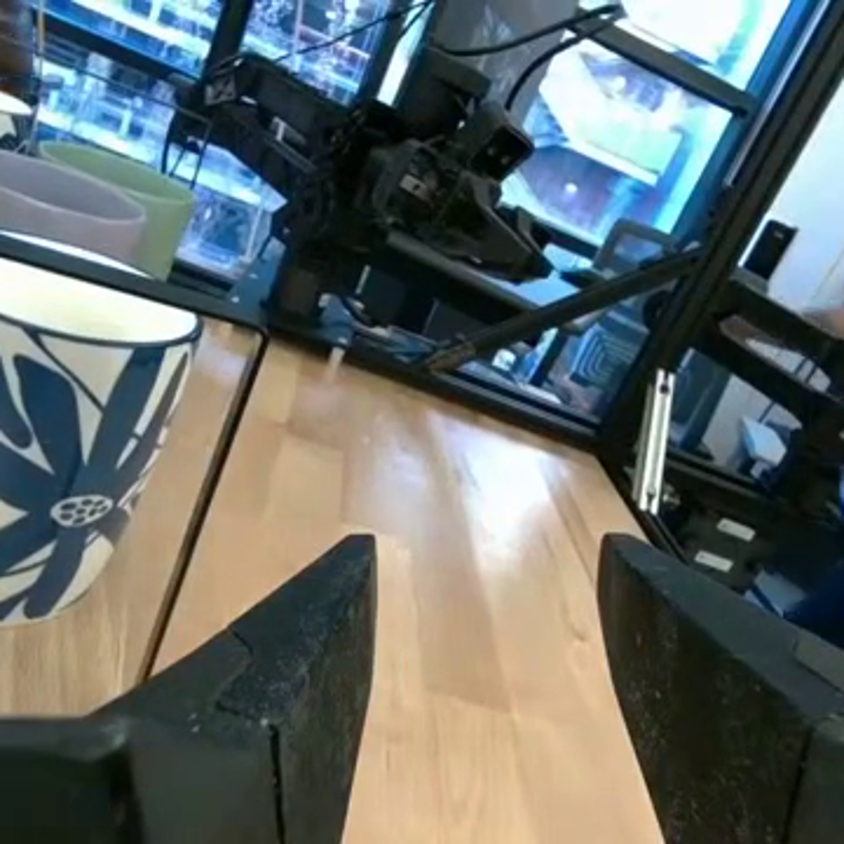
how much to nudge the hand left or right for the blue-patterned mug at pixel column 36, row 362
left 11.9 cm
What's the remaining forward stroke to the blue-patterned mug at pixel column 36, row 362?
11.4 cm
